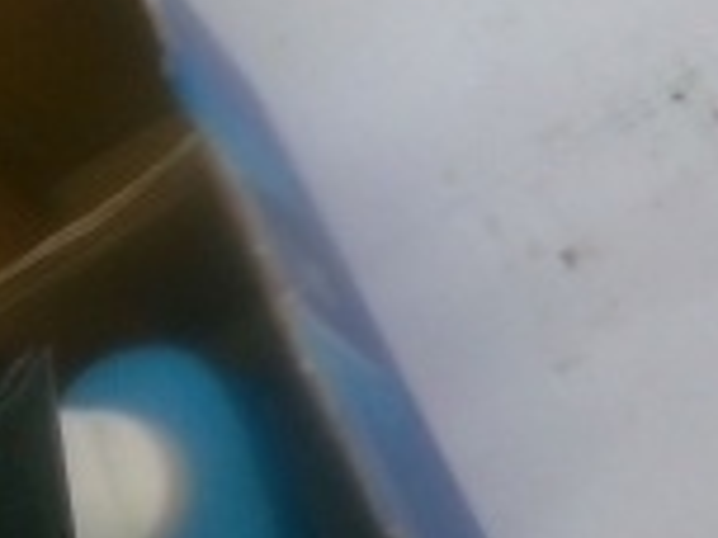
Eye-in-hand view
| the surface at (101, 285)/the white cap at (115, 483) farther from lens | the surface at (101, 285) |
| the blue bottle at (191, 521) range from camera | 22 centimeters |
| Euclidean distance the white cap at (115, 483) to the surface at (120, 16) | 20 centimeters |
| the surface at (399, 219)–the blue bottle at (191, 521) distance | 21 centimeters |
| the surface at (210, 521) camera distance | 23 centimeters |
